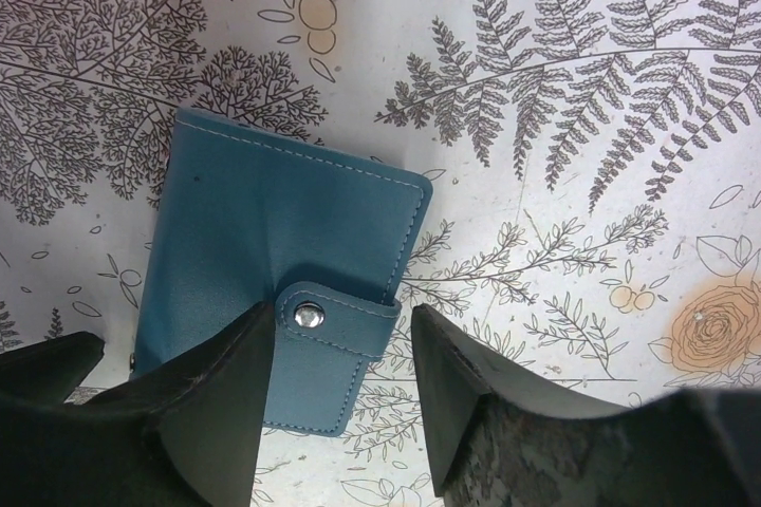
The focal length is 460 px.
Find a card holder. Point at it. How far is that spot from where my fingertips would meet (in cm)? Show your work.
Where the fingertips would meet: pixel (343, 315), depth ≈ 14.9 cm
Card holder: pixel (290, 217), depth ≈ 13.5 cm
Forward = object depth - fingertip depth = 13.5 - 14.9 = -1.4 cm
Right of the fingertips ≈ -1.6 cm
Down from the fingertips ≈ -3.1 cm
Total distance = √(forward² + right² + down²) = √((-1.4)² + (-1.6)² + (-3.1)²) = 3.8 cm
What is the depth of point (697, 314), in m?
0.182
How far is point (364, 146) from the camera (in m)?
0.147
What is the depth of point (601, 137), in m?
0.152
